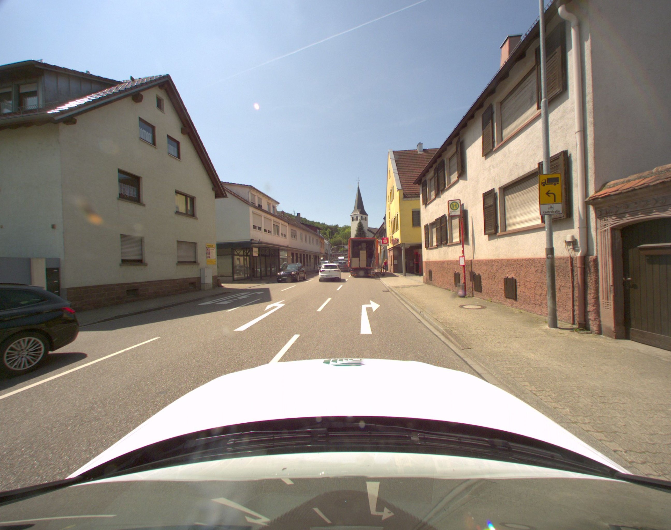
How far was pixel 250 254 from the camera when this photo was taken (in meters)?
23.4

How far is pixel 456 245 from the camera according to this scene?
36.1 ft

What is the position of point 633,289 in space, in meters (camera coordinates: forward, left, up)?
(4.30, -5.02, -0.43)

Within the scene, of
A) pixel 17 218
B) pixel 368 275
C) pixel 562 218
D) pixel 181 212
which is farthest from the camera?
pixel 368 275

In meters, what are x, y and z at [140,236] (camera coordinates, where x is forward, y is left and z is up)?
(12.22, 9.70, 1.30)

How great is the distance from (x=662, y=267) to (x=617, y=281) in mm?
638

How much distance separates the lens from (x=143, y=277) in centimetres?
1233

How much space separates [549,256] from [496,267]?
86.3 inches

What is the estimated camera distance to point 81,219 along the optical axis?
978 centimetres

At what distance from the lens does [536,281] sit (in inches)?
245

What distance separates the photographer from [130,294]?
38.8 feet

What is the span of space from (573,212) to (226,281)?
23838mm

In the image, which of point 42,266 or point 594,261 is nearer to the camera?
point 594,261

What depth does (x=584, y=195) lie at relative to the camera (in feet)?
15.9

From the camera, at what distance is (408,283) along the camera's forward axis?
16.8 meters

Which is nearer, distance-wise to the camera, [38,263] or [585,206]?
[585,206]

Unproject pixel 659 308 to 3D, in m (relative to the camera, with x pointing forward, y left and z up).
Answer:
(3.92, -4.98, -0.69)

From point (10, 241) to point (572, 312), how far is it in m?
17.9

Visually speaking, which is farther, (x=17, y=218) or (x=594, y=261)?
(x=17, y=218)

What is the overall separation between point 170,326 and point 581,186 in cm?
997

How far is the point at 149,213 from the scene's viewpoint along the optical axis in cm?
1276

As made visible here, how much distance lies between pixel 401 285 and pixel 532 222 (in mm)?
8956

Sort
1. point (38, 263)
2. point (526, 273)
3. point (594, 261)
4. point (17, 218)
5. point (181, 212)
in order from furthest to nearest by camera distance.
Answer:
point (181, 212) → point (17, 218) → point (38, 263) → point (526, 273) → point (594, 261)
